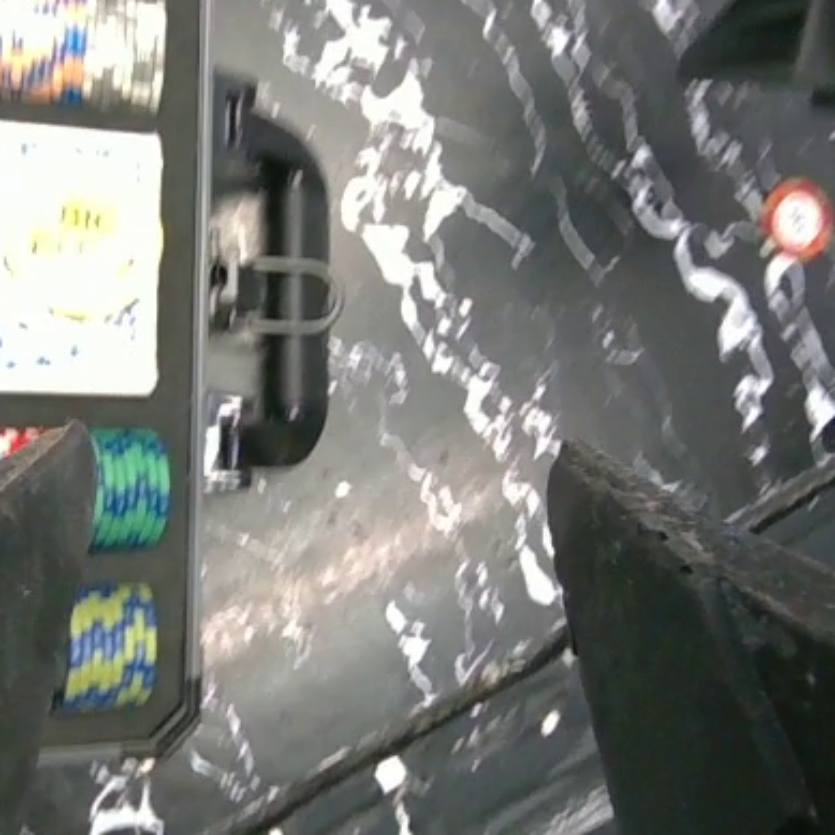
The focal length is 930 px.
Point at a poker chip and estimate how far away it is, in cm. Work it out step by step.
Location: (797, 211)
Opposite edges: (797, 179), (797, 258)
Span in pixels = 258 - 179 = 79 px
True span ~ 4.2 cm
Distance from the camera = focal length * true span / span in pixels = 930 * 4.2 / 79 = 49.4 cm
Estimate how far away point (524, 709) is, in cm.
40.2
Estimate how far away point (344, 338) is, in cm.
39.8
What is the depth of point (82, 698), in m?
0.295
